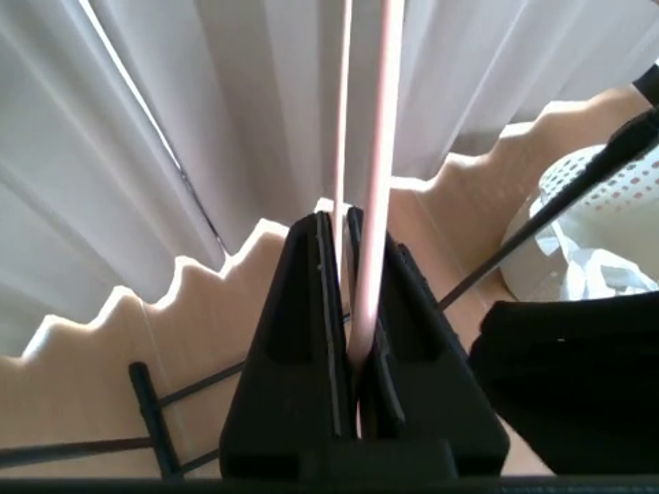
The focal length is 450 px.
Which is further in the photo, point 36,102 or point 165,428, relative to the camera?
point 165,428

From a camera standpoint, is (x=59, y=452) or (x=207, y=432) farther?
(x=207, y=432)

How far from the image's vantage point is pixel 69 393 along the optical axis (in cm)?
113.2

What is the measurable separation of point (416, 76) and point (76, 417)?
3.830 ft

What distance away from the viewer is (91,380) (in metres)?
1.141

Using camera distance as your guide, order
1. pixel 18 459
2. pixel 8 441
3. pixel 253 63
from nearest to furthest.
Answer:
pixel 18 459, pixel 253 63, pixel 8 441

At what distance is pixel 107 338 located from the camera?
118.1 cm

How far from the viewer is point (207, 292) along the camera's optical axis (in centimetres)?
123.6

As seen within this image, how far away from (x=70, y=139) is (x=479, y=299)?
104.3 centimetres

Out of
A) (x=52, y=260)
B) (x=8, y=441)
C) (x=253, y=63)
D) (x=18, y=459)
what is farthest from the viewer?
(x=8, y=441)

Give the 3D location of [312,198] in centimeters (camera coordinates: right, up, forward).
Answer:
(-4.5, 12.9, 118.3)

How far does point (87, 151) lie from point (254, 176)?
37.5 cm

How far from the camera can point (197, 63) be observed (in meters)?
0.650

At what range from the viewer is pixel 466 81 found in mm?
1007

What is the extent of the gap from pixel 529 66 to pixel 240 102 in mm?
698

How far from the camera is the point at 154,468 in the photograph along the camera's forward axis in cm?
106.5

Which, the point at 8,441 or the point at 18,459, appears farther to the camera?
the point at 8,441

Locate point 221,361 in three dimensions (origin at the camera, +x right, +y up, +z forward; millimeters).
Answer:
(-282, -300, 1168)

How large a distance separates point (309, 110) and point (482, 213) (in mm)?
699

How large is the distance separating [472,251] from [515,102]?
411 mm

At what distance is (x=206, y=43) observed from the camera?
0.638 meters

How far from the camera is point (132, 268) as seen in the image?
101.5 cm

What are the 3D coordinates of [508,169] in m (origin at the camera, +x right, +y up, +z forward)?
(0.548, 0.239, 1.410)
